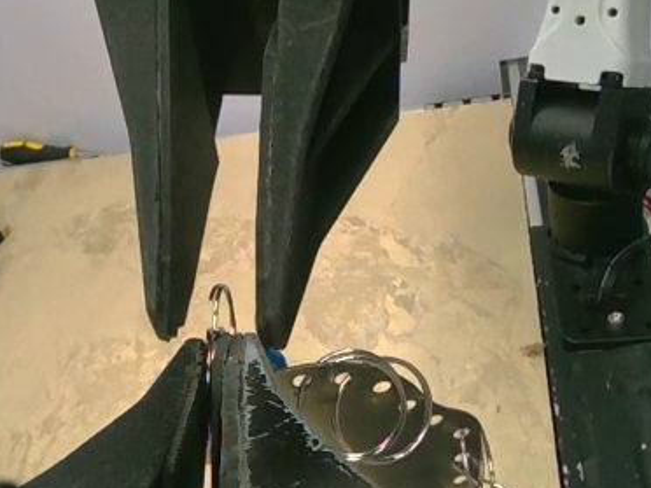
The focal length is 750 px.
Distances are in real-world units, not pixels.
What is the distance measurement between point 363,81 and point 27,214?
2.393 feet

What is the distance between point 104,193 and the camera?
2.671ft

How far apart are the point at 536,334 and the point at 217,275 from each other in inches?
10.72

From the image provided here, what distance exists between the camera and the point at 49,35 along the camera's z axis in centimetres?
84.1

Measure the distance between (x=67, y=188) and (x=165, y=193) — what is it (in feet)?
2.449

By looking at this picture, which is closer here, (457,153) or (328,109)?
(328,109)

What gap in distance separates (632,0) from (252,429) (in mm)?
431

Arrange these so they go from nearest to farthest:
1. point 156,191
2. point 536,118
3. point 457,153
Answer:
point 156,191
point 536,118
point 457,153

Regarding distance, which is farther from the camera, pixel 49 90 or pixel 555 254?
pixel 49 90

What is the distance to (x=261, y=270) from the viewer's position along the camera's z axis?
5.88 inches

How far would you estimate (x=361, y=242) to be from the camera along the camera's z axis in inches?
25.75

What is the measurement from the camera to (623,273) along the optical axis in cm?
54.1

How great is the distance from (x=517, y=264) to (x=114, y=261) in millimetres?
370

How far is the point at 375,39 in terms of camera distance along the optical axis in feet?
0.576

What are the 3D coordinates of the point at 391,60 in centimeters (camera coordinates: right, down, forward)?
(1.6, -4.5, 18.6)

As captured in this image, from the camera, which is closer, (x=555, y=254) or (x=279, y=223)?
(x=279, y=223)

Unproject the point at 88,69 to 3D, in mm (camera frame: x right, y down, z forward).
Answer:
(-282, -208, 867)

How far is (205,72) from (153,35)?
0.069ft

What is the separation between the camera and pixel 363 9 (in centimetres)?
16.8

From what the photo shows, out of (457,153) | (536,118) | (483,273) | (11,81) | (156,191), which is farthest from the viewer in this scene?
(11,81)

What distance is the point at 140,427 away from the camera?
0.311ft

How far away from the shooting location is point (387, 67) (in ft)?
0.613

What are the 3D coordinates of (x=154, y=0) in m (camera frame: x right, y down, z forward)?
(-0.033, -0.047, 0.143)
